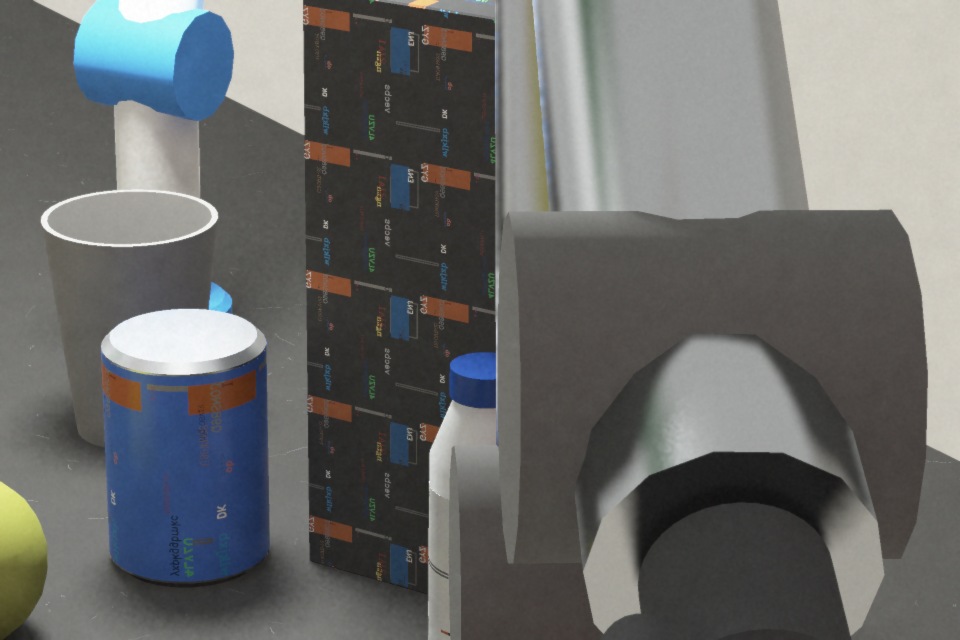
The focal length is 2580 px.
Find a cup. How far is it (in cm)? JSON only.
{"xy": [122, 275], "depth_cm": 126.3}
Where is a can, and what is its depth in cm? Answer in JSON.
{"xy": [186, 446], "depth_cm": 113.9}
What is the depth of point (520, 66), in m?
0.76
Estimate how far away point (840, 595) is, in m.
0.52
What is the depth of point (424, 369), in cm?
112.6
